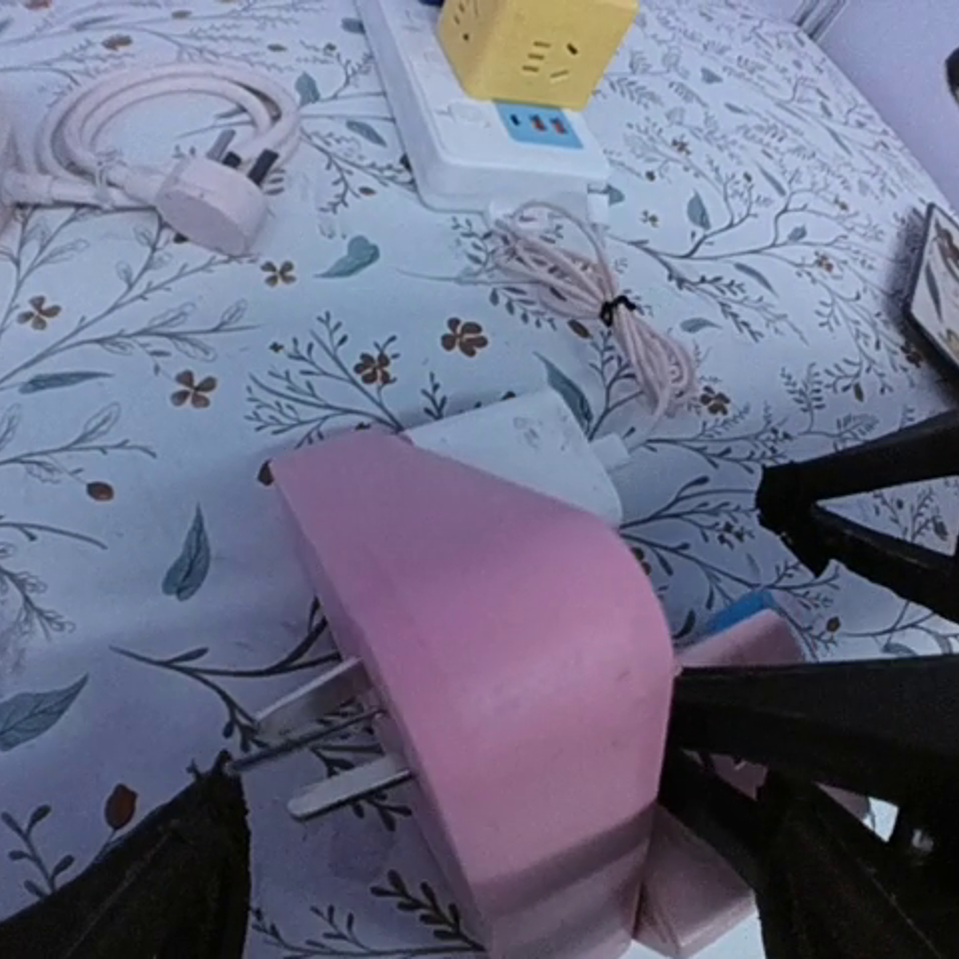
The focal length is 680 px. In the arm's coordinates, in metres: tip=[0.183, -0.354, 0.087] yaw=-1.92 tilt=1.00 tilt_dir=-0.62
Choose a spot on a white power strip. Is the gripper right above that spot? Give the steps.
White power strip: at (482, 154)
Where the gripper would land: (388, 809)
Error right in the image ≈ 0.010 m
Error up in the image ≈ 0.219 m
Image right, in the arm's axes = (cos(yaw), sin(yaw)) = (cos(-1.92), sin(-1.92)) = (-0.342, -0.940)
Image up, in the arm's axes = (-sin(yaw), cos(yaw)) = (0.940, -0.342)
Move = error right * image right + error up * image up = 0.010 * (-0.342, -0.940) + 0.219 * (0.940, -0.342) = (0.202, -0.084) m
Goal = tip + move = (0.183, -0.354) + (0.202, -0.084) = (0.385, -0.438) m
Length of the move = sqrt(0.202^2 + (-0.084)^2) = 0.219 m
Lined up (within 0.02 m)? 0.219 >= 0.02, so no
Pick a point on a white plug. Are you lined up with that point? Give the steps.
White plug: at (528, 440)
Where the gripper would land: (388, 809)
Error right in the image ≈ 0.019 m
Error up in the image ≈ 0.087 m
Image right, in the arm's axes = (cos(yaw), sin(yaw)) = (cos(-1.92), sin(-1.92)) = (-0.342, -0.940)
Image up, in the arm's axes = (-sin(yaw), cos(yaw)) = (0.940, -0.342)
Move = error right * image right + error up * image up = 0.019 * (-0.342, -0.940) + 0.087 * (0.940, -0.342) = (0.075, -0.048) m
Goal = tip + move = (0.183, -0.354) + (0.075, -0.048) = (0.258, -0.402) m
Length of the move = sqrt(0.075^2 + (-0.048)^2) = 0.089 m
Lined up (within 0.02 m)? 0.089 >= 0.02, so no
